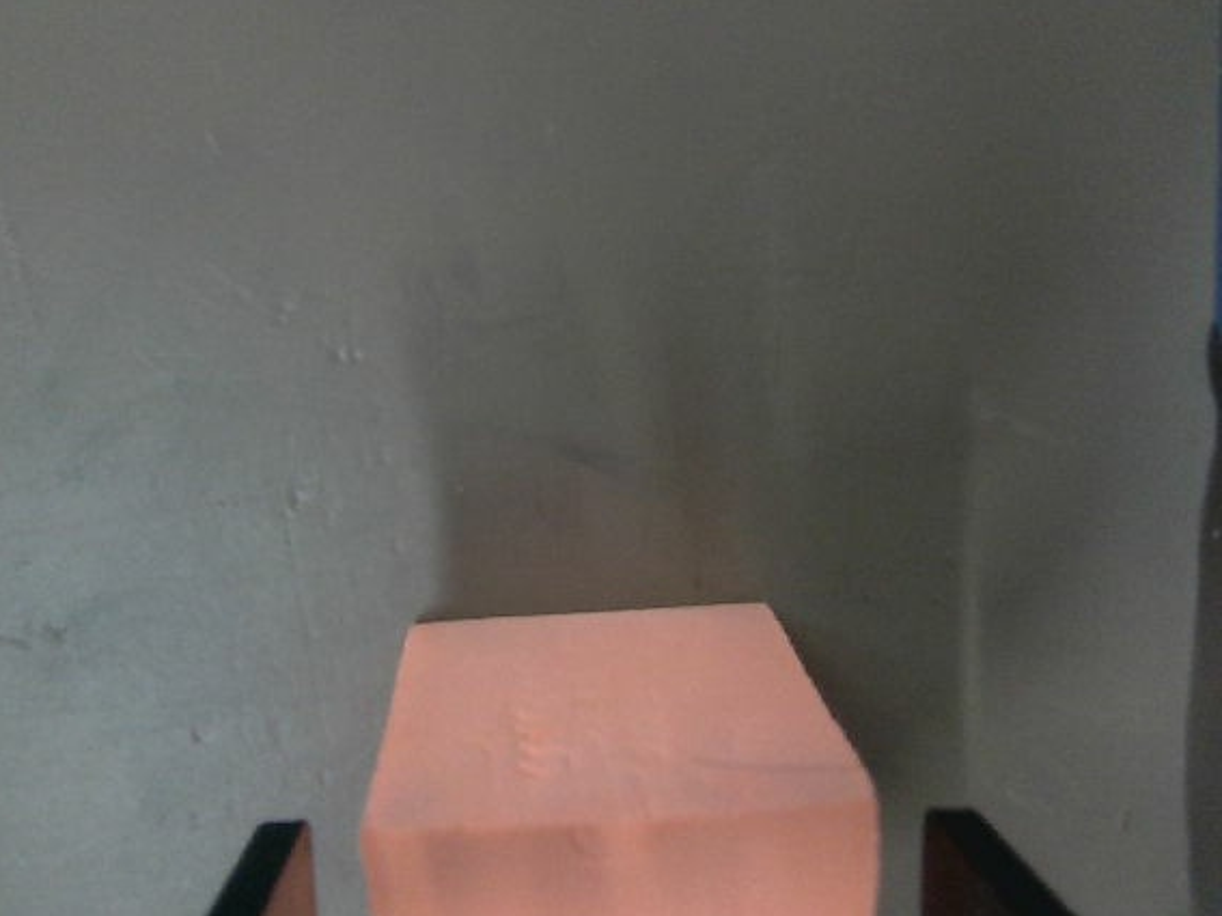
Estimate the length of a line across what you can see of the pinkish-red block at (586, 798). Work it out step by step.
Physical size ≈ 5.9 cm
Edges: (369, 798), (873, 798)
Size in pixels = 873 - 369 = 504 px
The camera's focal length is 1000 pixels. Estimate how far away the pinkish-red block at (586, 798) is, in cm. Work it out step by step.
Distance from the camera = focal length * physical size / size in pixels = 1000 * 5.9 / 504 = 11.7 cm
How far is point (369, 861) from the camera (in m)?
0.117
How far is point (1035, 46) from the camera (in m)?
0.149
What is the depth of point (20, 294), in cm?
15.9
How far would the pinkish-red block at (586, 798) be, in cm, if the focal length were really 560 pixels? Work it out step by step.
Distance from the camera = focal length * physical size / size in pixels = 560 * 5.9 / 504 = 6.6 cm
